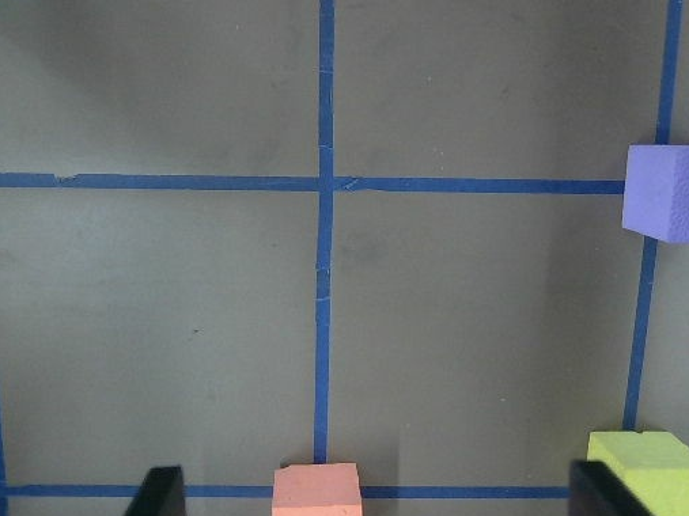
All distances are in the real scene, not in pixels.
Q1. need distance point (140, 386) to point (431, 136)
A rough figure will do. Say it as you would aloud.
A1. Two hundred seventy-six millimetres

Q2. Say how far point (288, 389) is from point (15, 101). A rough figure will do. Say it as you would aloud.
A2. Two hundred seventy-seven millimetres

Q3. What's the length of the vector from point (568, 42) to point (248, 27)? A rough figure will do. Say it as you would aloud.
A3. Two hundred sixteen millimetres

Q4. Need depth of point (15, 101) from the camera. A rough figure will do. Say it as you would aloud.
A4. Four hundred twenty millimetres

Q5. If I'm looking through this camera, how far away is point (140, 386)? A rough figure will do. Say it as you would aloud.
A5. Four hundred sixty millimetres

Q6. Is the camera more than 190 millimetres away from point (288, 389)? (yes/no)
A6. Yes

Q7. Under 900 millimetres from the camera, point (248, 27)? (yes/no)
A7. Yes

